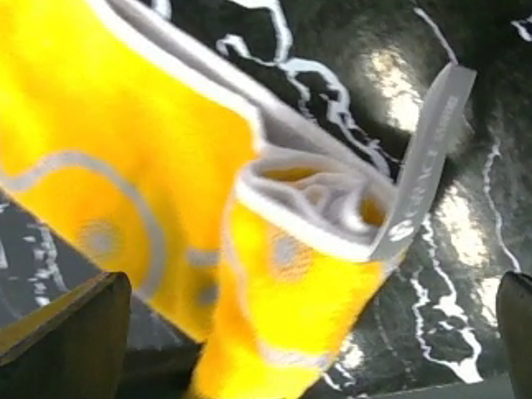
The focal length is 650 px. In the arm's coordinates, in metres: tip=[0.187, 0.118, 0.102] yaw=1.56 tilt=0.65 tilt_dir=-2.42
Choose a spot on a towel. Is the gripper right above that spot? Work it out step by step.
Towel: pixel (252, 231)
Where the gripper would land: (410, 192)
Error right in the picture ≈ -0.046 m
Error up in the picture ≈ -0.013 m
Picture right, in the arm's axes = (cos(yaw), sin(yaw)) = (cos(1.56), sin(1.56)) = (0.011, 1.000)
Picture up, in the arm's axes = (-sin(yaw), cos(yaw)) = (-1.000, 0.011)
Move = error right × picture right + error up × picture up = -0.046 × (0.011, 1.000) + (-0.013) × (-1.000, 0.011) = (0.012, -0.046) m
Goal = tip + move = (0.187, 0.118) + (0.012, -0.046) = (0.199, 0.072) m
Length of the move = √(0.012² + (-0.046)²) = 0.048 m
Lined up (within 0.02 m)? 0.048 ≥ 0.02, so no
